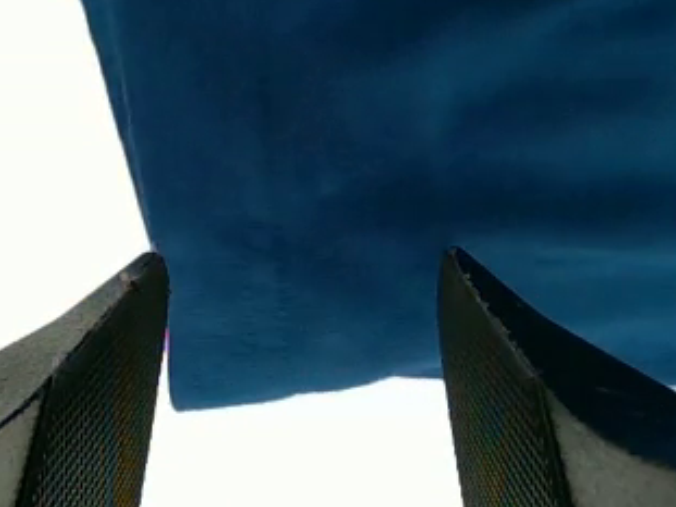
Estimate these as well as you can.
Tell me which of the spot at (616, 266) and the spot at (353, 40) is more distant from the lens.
The spot at (616, 266).
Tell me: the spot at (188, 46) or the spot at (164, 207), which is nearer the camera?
The spot at (188, 46).
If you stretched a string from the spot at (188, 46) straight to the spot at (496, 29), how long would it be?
About 5.1 cm.
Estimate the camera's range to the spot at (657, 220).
About 15.3 cm.
